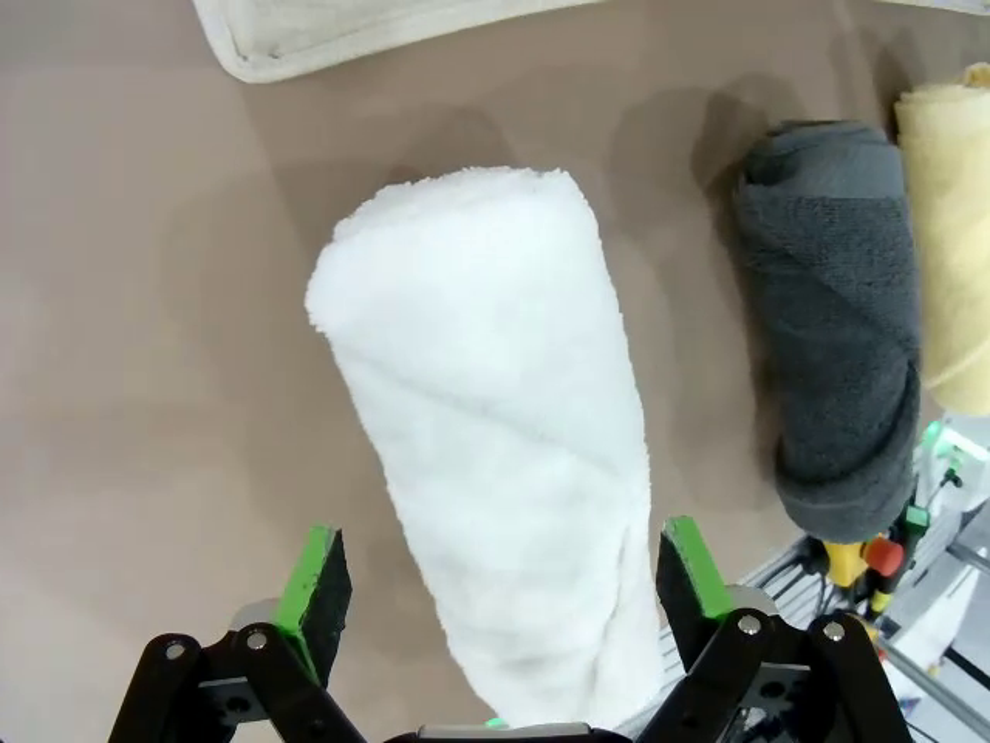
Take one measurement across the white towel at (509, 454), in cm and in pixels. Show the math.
Real span ≈ 8.1 cm
Endpoints: (387, 487), (642, 419)
Span in pixels = sqrt((642 - 387)^2 + (487 - 419)^2) = 264 px
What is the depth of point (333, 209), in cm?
18.2
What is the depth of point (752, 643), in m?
0.087
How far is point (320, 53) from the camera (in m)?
0.159
